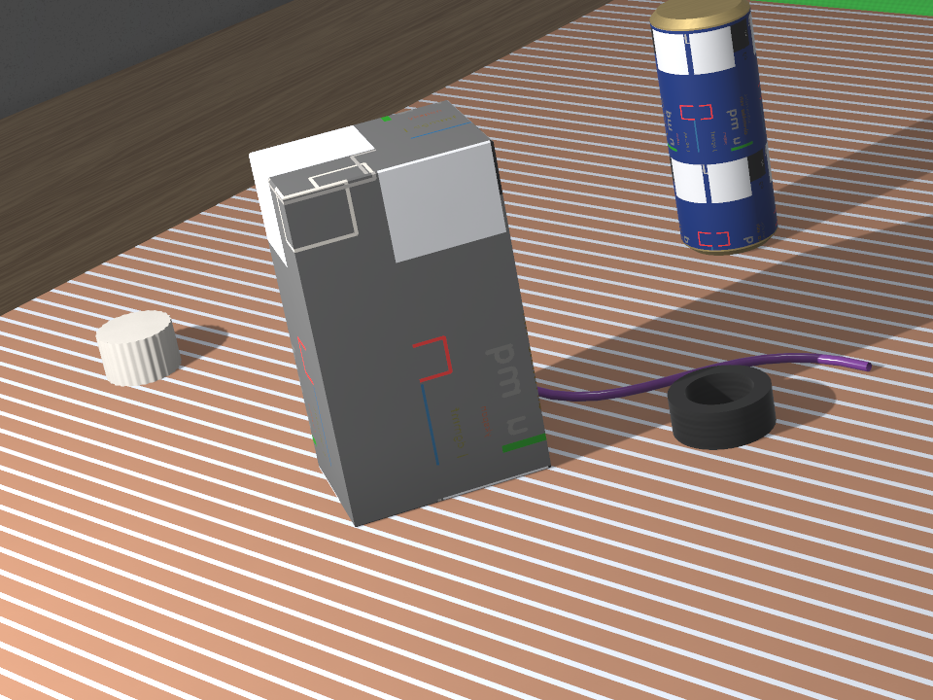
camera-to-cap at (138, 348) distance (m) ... 1.2
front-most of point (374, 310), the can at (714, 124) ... point (374, 310)
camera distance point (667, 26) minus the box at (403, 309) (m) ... 0.2
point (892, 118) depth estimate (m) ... 1.4
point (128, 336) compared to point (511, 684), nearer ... point (511, 684)
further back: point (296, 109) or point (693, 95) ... point (296, 109)
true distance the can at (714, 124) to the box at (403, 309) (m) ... 0.3
